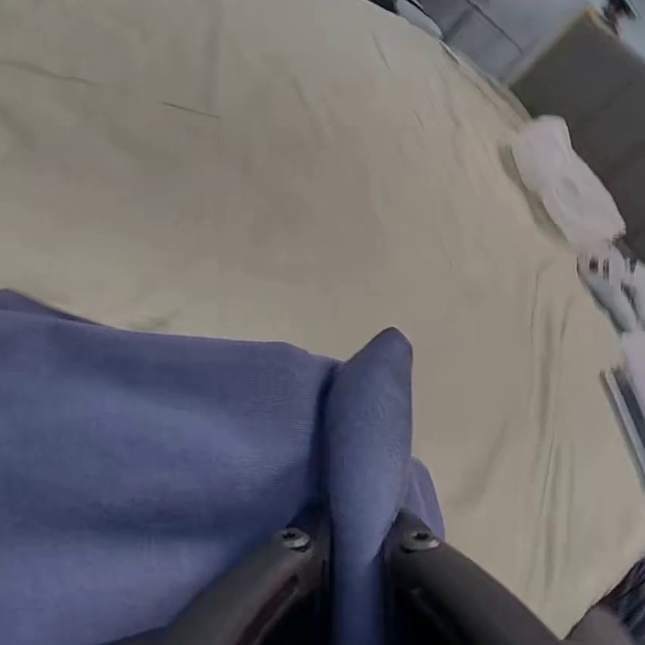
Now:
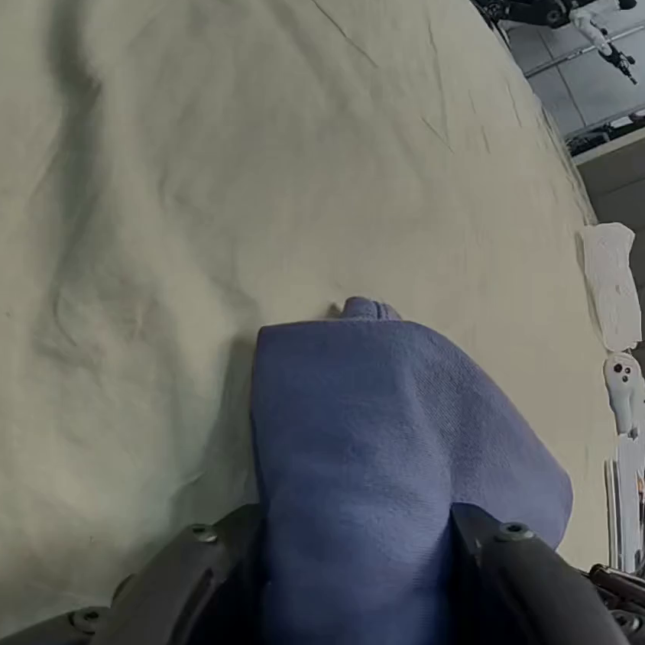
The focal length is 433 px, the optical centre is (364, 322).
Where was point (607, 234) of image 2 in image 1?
[534, 133]
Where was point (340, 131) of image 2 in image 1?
[19, 159]
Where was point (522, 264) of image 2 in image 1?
[362, 191]
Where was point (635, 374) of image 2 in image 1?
[619, 265]
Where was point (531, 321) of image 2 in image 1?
[382, 246]
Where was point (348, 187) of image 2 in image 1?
[18, 202]
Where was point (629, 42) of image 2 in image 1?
out of view
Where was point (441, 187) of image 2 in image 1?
[182, 154]
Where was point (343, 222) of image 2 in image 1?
[6, 233]
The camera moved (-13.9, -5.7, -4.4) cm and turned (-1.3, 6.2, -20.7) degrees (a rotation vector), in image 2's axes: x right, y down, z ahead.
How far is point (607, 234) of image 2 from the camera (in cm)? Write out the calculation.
Same point in image 1: (534, 133)
Lens distortion: too large to triangulate
Estimated depth: about 70.3 cm
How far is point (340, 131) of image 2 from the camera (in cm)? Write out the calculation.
Same point in image 1: (19, 159)
Lens distortion: too large to triangulate
Estimated depth: about 18.8 cm
